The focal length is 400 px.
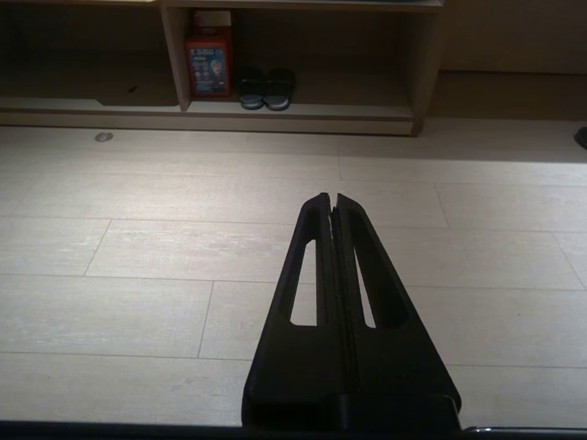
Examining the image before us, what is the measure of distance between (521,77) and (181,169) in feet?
4.90

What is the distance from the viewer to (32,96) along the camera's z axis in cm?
141.4

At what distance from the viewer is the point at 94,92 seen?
4.721 ft

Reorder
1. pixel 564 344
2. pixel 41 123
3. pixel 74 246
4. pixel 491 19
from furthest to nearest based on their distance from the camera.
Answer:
pixel 491 19, pixel 41 123, pixel 74 246, pixel 564 344

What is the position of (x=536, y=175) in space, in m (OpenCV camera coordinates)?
(0.775, -0.142, 1.256)

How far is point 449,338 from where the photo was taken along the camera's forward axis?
0.85 metres

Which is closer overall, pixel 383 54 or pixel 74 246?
pixel 74 246

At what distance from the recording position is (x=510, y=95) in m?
1.61

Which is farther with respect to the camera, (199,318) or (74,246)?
(74,246)

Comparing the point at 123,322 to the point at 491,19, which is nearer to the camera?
the point at 123,322

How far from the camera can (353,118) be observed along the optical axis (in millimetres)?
1354

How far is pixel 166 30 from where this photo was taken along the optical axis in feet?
3.80

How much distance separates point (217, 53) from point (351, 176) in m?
0.60

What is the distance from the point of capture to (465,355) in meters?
0.82

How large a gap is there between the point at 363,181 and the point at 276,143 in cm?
34.0

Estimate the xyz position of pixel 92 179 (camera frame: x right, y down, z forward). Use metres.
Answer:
(-0.615, -0.123, 1.214)

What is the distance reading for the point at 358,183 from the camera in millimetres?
1221

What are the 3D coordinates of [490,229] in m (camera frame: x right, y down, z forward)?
(0.542, 0.025, 1.089)

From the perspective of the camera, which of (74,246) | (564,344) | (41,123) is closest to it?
(564,344)

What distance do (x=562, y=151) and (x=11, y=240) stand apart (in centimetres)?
171.8

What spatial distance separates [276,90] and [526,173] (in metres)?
0.88

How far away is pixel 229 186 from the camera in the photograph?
1200 mm

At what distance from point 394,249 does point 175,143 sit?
0.81m
